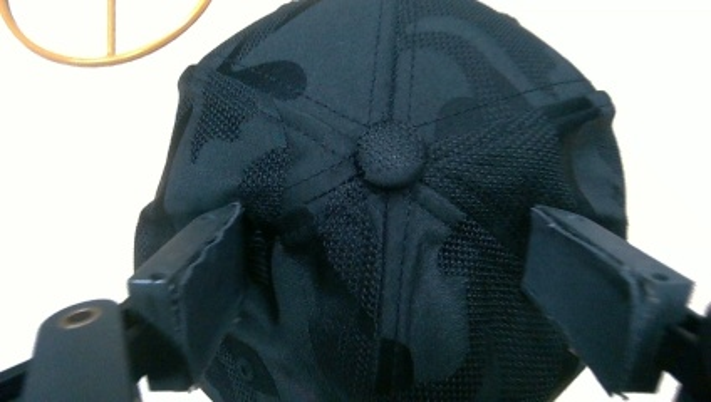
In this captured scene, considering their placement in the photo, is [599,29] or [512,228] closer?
[512,228]

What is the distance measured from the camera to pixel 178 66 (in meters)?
0.242

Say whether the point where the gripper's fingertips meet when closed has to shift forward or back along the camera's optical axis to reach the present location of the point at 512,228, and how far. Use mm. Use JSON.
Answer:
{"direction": "back", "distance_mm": 24}

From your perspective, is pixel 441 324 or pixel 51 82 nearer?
pixel 441 324

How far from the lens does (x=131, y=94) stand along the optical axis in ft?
0.780

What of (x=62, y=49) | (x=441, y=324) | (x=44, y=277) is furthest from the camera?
(x=62, y=49)

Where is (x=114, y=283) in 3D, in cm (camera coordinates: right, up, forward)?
(-13.9, -4.8, 21.0)

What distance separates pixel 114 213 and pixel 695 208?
0.342 meters

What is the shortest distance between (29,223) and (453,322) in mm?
261

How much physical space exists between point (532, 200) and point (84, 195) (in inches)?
9.83

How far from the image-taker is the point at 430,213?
0.281 ft

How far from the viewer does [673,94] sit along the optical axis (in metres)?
0.226

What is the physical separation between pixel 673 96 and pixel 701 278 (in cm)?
11.2

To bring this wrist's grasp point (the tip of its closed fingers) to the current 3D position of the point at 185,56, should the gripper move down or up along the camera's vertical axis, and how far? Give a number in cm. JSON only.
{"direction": "up", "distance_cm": 10.4}

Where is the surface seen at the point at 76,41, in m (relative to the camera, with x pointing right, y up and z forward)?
(-0.192, 0.110, 0.250)

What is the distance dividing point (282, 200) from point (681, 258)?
23.2 cm

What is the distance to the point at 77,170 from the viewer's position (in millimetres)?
228

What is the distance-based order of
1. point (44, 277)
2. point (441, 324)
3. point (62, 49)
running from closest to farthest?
point (441, 324) → point (44, 277) → point (62, 49)

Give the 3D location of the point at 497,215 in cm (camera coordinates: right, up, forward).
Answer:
(3.4, -0.4, 8.8)

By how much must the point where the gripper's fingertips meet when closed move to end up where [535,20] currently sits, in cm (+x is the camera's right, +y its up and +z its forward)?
(11.2, 12.7, 13.0)

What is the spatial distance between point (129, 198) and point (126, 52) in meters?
0.102

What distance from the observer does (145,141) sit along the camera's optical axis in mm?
230

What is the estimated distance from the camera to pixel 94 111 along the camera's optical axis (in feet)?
0.775

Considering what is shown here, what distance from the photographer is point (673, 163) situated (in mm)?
216

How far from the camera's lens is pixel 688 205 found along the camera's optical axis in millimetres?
209

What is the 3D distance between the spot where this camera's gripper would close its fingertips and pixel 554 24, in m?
0.217

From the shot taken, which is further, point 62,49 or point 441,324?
point 62,49
